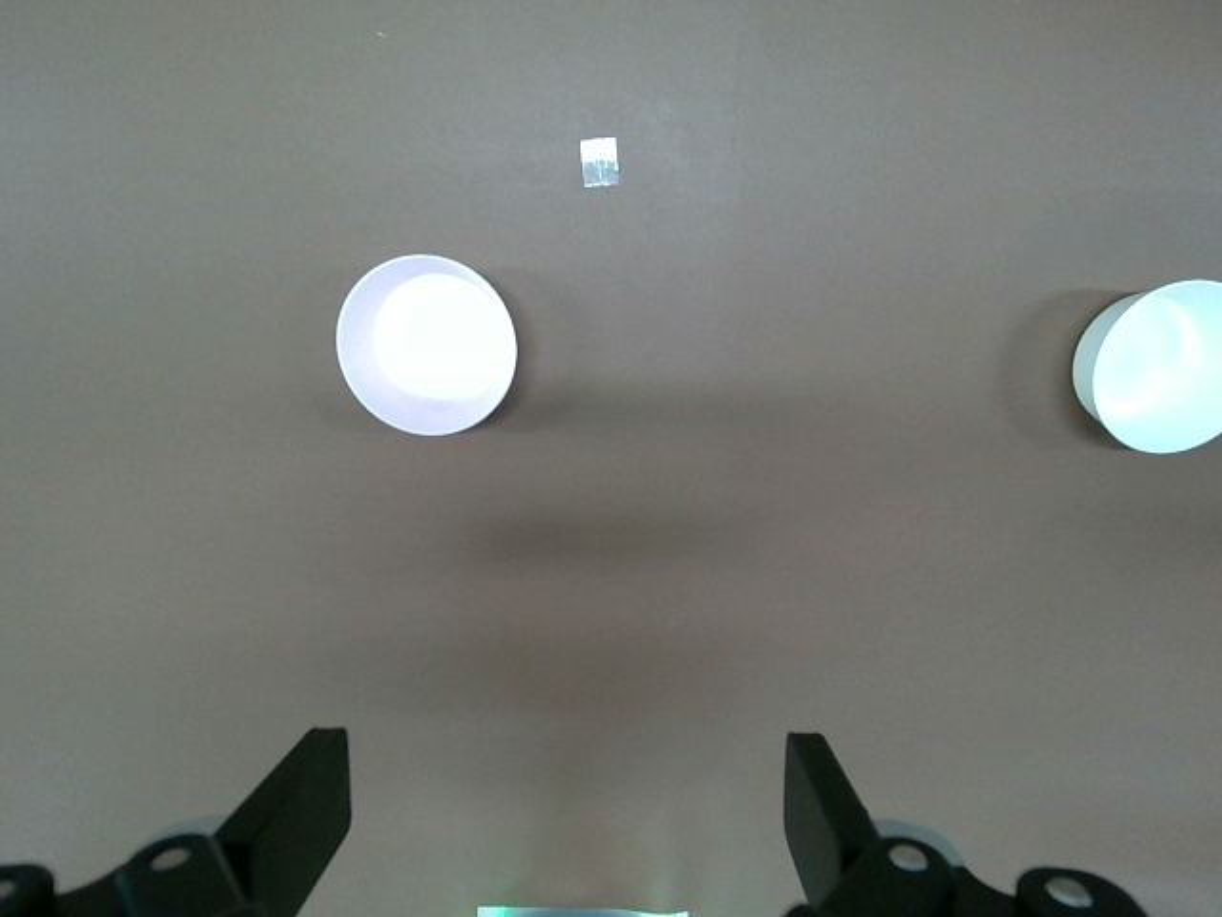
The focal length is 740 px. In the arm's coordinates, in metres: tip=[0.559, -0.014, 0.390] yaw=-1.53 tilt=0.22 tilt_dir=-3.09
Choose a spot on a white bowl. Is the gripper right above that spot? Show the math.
White bowl: pixel (426, 344)
Going straight down, the gripper lands at: (600, 386)
Gap right in the image ≈ -0.126 m
Gap up in the image ≈ 0.033 m
Image right, in the arm's axes = (cos(yaw), sin(yaw)) = (cos(-1.53), sin(-1.53)) = (0.041, -0.999)
Image up, in the arm's axes = (-sin(yaw), cos(yaw)) = (0.999, 0.041)
Move = gap right × image right + gap up × image up = -0.126 × (0.041, -0.999) + 0.033 × (0.999, 0.041) = (0.028, 0.127) m
New position = tip + move = (0.559, -0.014) + (0.028, 0.127) = (0.587, 0.113) m
Distance to move = √(0.028² + 0.127²) = 0.130 m
Lined up (within 0.02 m)? 0.130 ≥ 0.02, so no
